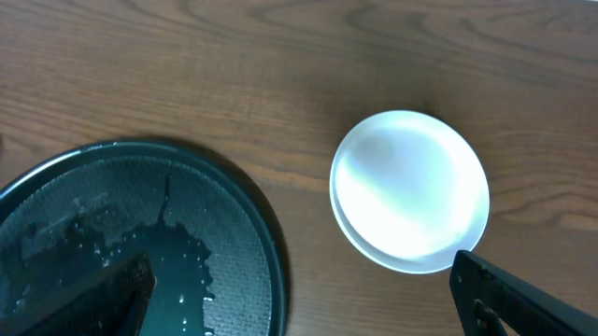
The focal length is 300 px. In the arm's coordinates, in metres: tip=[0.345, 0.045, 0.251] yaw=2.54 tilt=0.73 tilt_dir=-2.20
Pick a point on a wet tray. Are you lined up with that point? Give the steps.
Wet tray: at (229, 246)
Going straight down, the gripper lands at: (290, 264)
Error right in the picture ~ -0.069 m
Error up in the picture ~ 0.019 m
Picture right, in the arm's axes = (cos(yaw), sin(yaw)) = (cos(2.54), sin(2.54)) = (-0.824, 0.566)
Picture up, in the arm's axes = (-sin(yaw), cos(yaw)) = (-0.566, -0.824)
Move = error right * picture right + error up * picture up = -0.069 * (-0.824, 0.566) + 0.019 * (-0.566, -0.824) = (0.046, -0.055) m
Target = tip + move = (0.345, 0.045) + (0.046, -0.055) = (0.391, -0.010) m
Distance to move = sqrt(0.046**2 + (-0.055)**2) = 0.072 m
Lined up (within 0.02 m)? 0.072 >= 0.02, so no
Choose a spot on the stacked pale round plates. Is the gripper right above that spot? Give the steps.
Stacked pale round plates: at (411, 190)
Going straight down, the gripper lands at: (290, 264)
Error right in the picture ~ 0.141 m
Error up in the picture ~ 0.086 m
Picture right, in the arm's axes = (cos(yaw), sin(yaw)) = (cos(2.54), sin(2.54)) = (-0.824, 0.566)
Picture up, in the arm's axes = (-sin(yaw), cos(yaw)) = (-0.566, -0.824)
Move = error right * picture right + error up * picture up = 0.141 * (-0.824, 0.566) + 0.086 * (-0.566, -0.824) = (-0.165, 0.009) m
Target = tip + move = (0.345, 0.045) + (-0.165, 0.009) = (0.180, 0.054) m
Distance to move = sqrt((-0.165)**2 + 0.009**2) = 0.165 m
Lined up (within 0.02 m)? 0.165 >= 0.02, so no
